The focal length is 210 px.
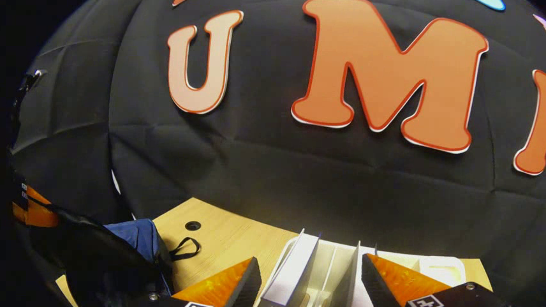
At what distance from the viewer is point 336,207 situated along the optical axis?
0.433 metres

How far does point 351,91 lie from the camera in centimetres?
31.6

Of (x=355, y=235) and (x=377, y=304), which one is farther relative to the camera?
(x=355, y=235)

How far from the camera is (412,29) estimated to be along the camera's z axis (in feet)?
0.709

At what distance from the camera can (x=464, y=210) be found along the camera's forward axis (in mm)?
273

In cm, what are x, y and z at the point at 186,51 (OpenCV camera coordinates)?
(-23.7, -30.4, 43.7)

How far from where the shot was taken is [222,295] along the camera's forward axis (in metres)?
0.085

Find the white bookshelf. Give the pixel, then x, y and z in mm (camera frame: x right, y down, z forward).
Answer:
[435,267], at (263, 214, 204)

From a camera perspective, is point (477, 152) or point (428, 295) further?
point (477, 152)

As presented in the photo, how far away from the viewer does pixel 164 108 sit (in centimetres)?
54.3

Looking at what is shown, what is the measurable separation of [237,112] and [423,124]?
37.5cm

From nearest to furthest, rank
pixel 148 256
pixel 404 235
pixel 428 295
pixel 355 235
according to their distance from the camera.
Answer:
pixel 428 295, pixel 148 256, pixel 404 235, pixel 355 235

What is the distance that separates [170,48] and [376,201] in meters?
0.691

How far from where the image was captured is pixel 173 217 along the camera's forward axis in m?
0.610

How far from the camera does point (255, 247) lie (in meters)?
0.501

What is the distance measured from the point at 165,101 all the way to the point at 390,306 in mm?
660

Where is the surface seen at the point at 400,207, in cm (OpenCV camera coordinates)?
(26.5, 12.6, 35.2)

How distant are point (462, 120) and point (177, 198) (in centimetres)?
89.8
